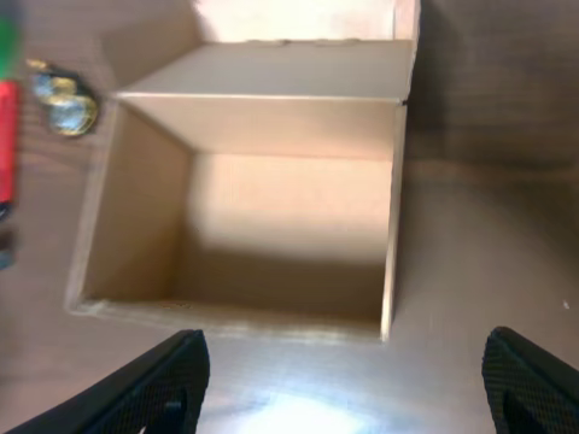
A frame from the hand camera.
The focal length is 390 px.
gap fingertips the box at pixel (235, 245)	25.8 cm
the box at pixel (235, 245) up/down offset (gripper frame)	9.1 cm down
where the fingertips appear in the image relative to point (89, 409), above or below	above
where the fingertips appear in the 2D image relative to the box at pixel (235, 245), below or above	below
